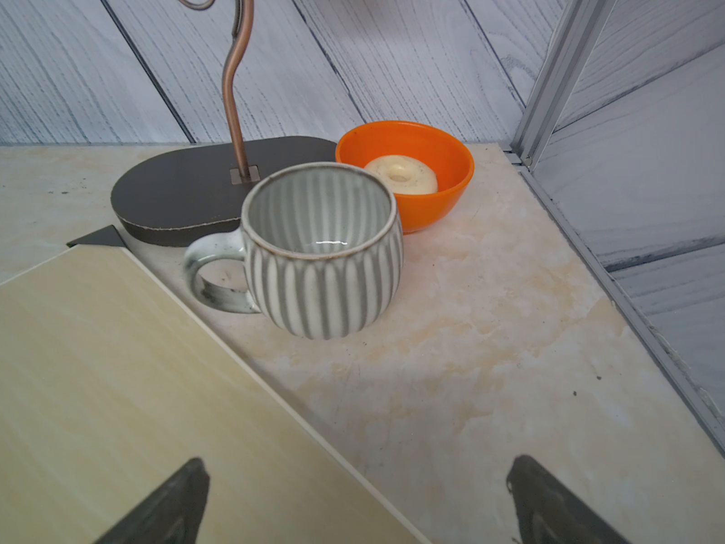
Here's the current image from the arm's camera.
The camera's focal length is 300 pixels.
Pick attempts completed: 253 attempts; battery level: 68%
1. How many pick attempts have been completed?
253 pick attempts have been completed.
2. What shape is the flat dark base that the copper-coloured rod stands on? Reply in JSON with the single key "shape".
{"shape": "oval"}
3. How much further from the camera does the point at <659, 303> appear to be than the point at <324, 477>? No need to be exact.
around 0.11 m
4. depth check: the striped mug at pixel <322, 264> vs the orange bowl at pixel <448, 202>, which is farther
the orange bowl
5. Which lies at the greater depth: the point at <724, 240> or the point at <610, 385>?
the point at <724, 240>
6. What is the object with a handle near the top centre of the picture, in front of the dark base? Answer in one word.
Mug
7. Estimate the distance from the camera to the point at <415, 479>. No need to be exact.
around 0.15 m
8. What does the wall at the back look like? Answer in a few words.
Pale, wood-grain panels
